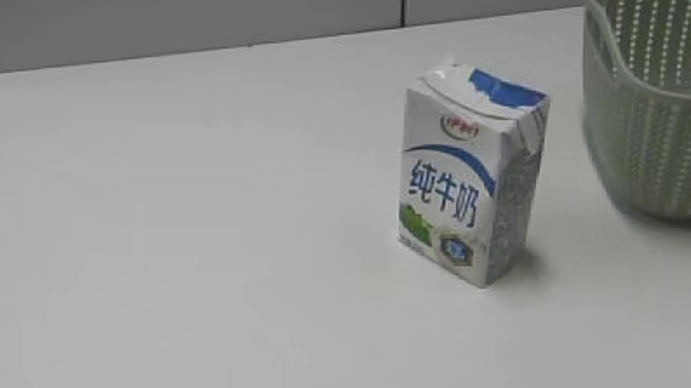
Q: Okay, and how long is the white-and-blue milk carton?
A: ~11.0 centimeters
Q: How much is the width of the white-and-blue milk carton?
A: ~6.9 centimeters
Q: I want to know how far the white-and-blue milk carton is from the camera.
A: ~42.4 centimeters
